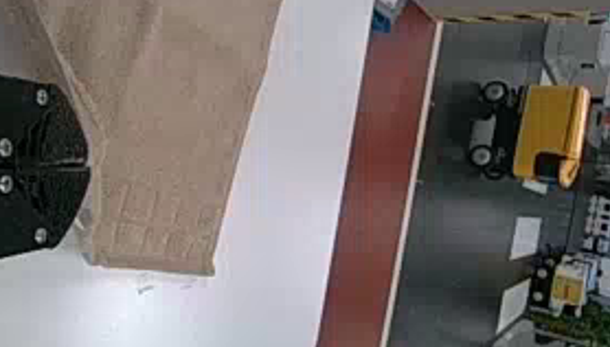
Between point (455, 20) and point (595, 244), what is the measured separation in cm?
1271.7

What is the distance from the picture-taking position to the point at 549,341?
8419 mm

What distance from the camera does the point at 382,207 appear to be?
2819 mm

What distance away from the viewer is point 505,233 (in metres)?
5.841

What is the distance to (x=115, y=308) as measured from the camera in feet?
1.251

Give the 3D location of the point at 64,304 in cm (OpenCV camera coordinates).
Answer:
(-18.2, 9.9, 34.3)

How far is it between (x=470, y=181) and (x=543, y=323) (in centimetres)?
467.0

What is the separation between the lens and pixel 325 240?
2.123ft

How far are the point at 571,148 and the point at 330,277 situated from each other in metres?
2.341

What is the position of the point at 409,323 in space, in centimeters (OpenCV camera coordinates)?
(72.5, 106.8, 352.0)

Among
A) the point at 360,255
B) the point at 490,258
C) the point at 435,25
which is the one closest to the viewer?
the point at 360,255

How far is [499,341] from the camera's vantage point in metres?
6.297

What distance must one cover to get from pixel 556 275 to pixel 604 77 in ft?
10.024

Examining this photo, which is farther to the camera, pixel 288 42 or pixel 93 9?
pixel 288 42

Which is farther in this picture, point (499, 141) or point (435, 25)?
point (499, 141)

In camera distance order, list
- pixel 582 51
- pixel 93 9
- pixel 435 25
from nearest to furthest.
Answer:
pixel 93 9 < pixel 435 25 < pixel 582 51

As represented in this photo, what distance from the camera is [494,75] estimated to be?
4.468 metres

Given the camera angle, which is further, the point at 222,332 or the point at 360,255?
the point at 360,255

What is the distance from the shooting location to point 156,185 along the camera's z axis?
0.389 metres

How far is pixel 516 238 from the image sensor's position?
647.6 cm

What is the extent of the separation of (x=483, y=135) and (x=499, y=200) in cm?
119.8

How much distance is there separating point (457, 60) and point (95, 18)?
3.494 metres

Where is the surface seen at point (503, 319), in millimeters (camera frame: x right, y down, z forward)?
(2545, 1893, 6556)
